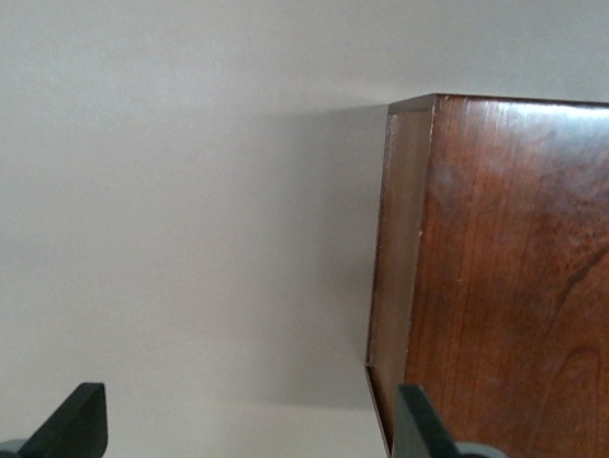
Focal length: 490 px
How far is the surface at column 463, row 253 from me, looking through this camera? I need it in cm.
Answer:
Roughly 41.7 cm
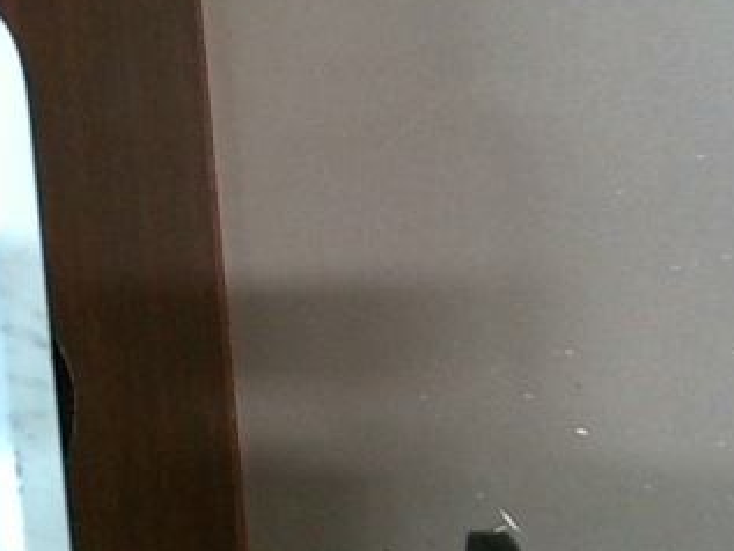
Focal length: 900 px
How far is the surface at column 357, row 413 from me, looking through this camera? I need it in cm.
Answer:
Roughly 28.3 cm
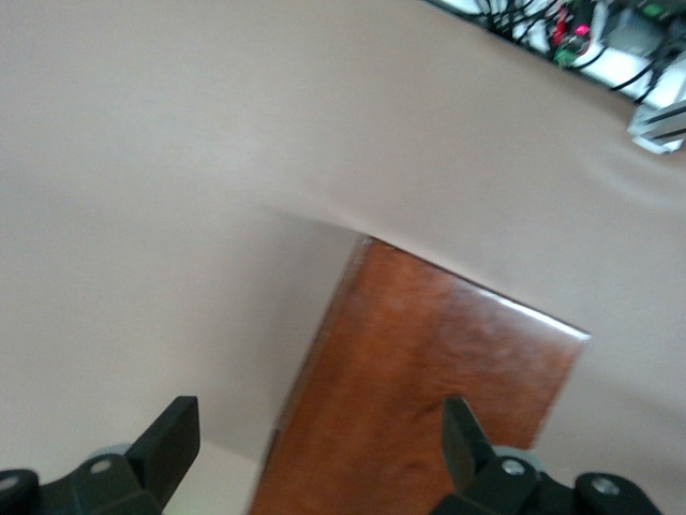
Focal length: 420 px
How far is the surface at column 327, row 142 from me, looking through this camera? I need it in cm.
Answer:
Roughly 62.8 cm
